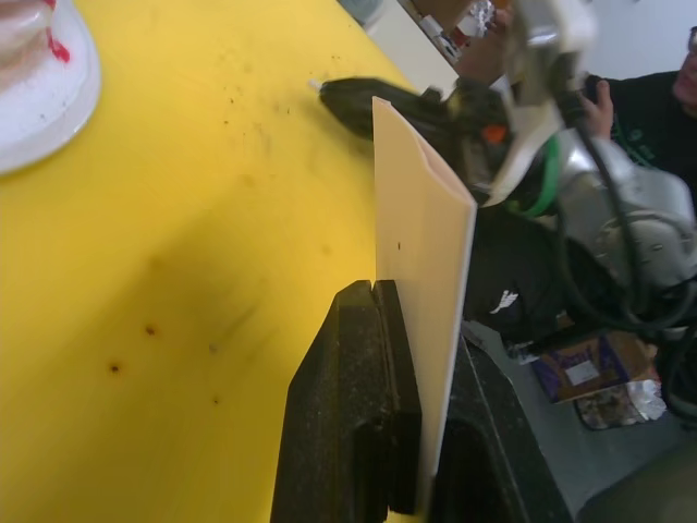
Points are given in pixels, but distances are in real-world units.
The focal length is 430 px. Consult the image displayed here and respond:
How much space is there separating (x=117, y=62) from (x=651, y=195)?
28.5 cm

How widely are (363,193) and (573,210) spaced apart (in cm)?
13.3

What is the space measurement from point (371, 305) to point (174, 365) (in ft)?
0.264

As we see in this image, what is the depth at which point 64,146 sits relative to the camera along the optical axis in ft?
0.471

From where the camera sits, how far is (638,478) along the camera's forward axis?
0.208 metres

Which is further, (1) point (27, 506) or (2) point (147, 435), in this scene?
(2) point (147, 435)

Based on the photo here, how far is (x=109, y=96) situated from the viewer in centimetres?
16.5

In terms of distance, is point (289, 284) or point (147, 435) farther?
point (289, 284)

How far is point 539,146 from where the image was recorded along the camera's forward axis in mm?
229

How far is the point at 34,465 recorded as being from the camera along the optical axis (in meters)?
0.098

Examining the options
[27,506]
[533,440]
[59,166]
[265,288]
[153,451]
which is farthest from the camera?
[265,288]

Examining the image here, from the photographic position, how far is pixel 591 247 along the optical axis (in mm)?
280

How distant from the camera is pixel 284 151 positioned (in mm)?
220

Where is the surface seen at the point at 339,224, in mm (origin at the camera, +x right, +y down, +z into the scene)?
(-4, -17, 220)

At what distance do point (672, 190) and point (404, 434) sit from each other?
0.273m

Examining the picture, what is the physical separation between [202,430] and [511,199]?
0.219 meters

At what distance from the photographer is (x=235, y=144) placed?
0.199m

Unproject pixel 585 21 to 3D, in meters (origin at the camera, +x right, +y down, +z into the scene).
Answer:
(0.101, -0.100, 0.179)

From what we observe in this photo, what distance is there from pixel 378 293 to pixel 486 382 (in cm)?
2.5

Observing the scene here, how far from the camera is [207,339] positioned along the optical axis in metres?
0.140

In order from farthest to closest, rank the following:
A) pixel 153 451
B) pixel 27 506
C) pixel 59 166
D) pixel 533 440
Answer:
pixel 59 166 > pixel 153 451 > pixel 27 506 > pixel 533 440

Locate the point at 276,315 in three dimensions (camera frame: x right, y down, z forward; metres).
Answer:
(-0.027, 0.021, 0.164)
